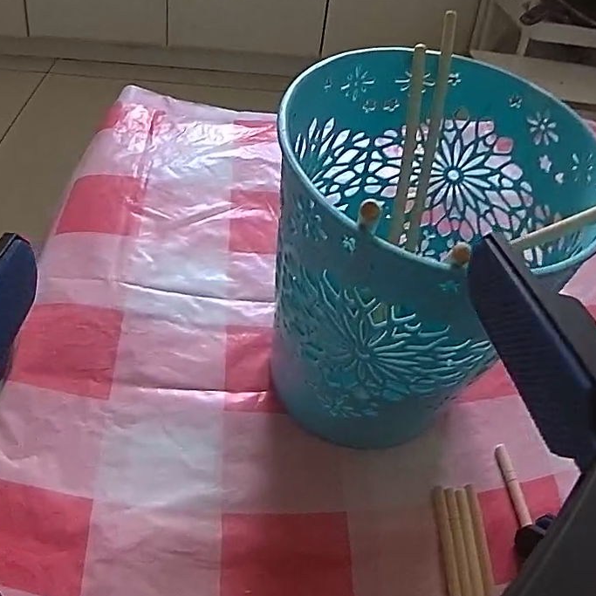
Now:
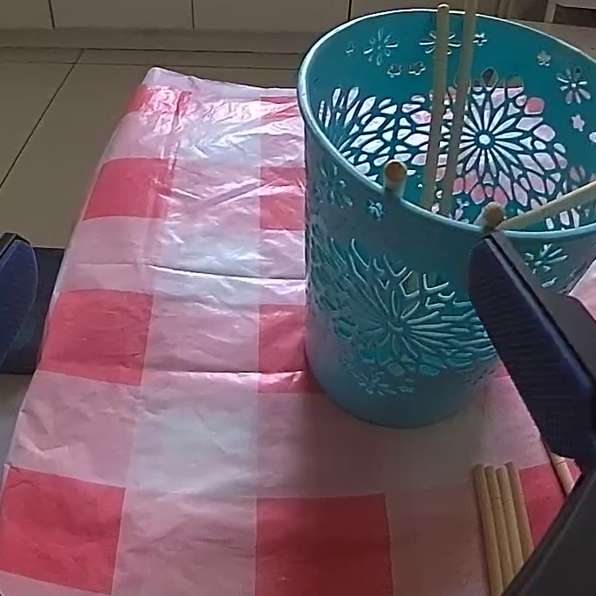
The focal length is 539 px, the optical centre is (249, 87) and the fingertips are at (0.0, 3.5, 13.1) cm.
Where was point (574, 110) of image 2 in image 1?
[542, 151]
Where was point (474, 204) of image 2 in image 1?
[440, 237]
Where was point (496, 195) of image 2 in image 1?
[462, 229]
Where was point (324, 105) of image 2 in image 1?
[300, 137]
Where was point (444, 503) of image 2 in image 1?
[405, 522]
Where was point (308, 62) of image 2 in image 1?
[288, 96]
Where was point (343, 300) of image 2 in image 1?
[312, 326]
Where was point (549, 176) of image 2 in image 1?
[514, 213]
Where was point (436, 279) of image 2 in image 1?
[404, 311]
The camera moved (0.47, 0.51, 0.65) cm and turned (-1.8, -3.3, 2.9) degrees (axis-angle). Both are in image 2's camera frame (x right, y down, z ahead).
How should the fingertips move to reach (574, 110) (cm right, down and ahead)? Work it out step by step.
Match in image 1: (542, 151)
Lens distortion: too large to triangulate
Estimated depth ≈ 20.0 cm
Right of the camera ≈ 13.9 cm
Down from the camera ≈ 1.0 cm
From the fingertips = (right, down, depth) − fingertips = (13.9, 1.0, 20.0) − (0.0, 3.5, 13.1) = (13.9, -2.5, 6.9) cm
Between the fingers? no
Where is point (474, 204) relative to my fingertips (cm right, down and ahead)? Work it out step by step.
Match in image 1: (440, 237)
Lens distortion: too large to triangulate
Estimated depth ≈ 24.5 cm
Right of the camera ≈ 11.1 cm
Down from the camera ≈ 5.8 cm
From the fingertips = (right, down, depth) − fingertips = (11.1, 5.8, 24.5) − (0.0, 3.5, 13.1) = (11.1, 2.3, 11.4) cm
Between the fingers? no
